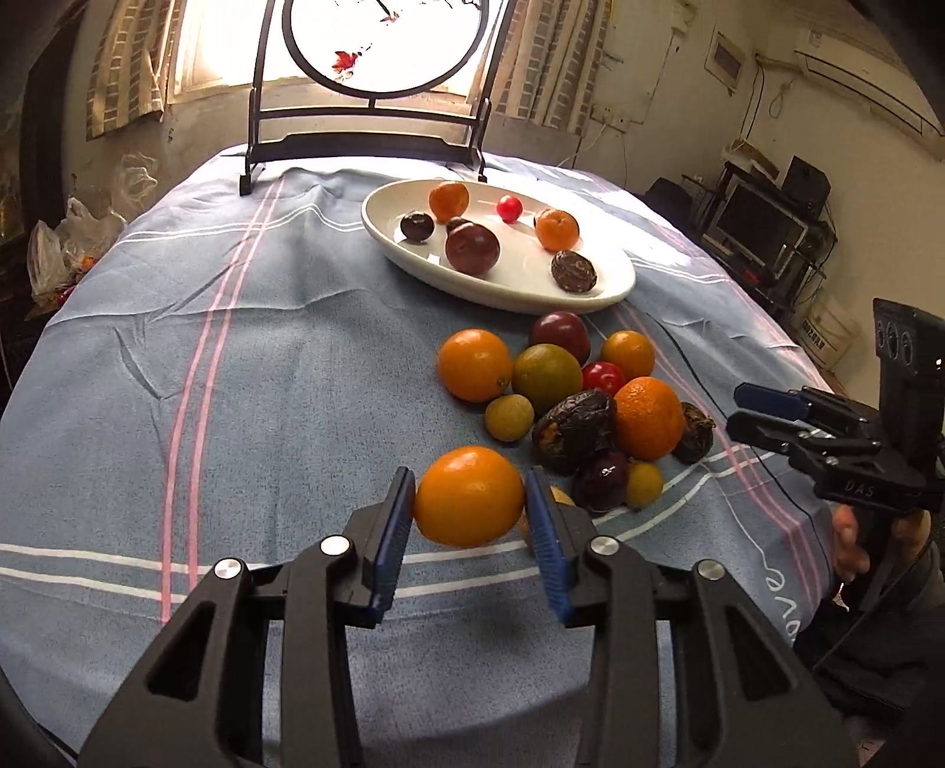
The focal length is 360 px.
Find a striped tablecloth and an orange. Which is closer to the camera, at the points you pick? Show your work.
Striped tablecloth: pixel (237, 384), depth ≈ 16.6 cm
Orange: pixel (468, 495), depth ≈ 10.6 cm
Compare the depths: 10.6 < 16.6
Closer: orange
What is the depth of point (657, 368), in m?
0.260
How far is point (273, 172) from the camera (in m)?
0.421
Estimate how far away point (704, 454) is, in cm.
19.1
